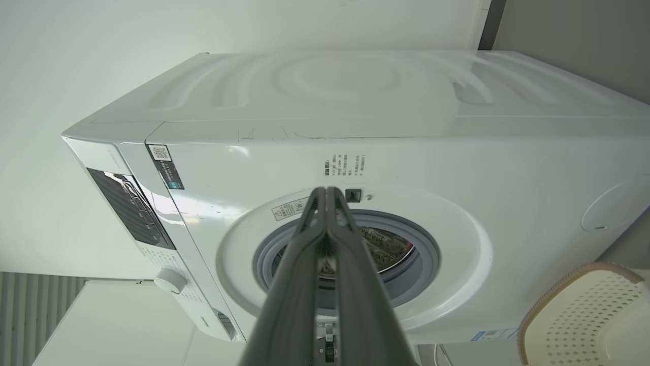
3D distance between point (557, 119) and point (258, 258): 499 mm
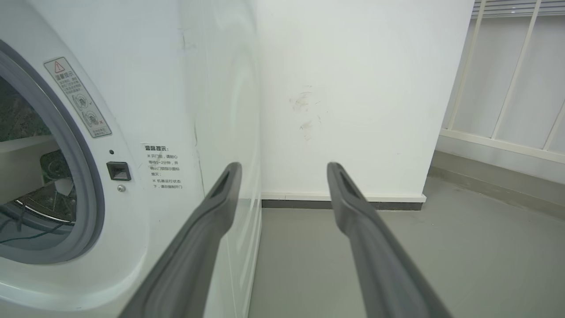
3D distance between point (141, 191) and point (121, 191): 25 mm
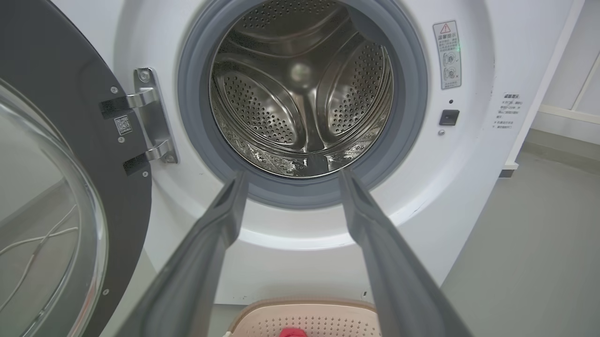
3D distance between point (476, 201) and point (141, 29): 546 mm
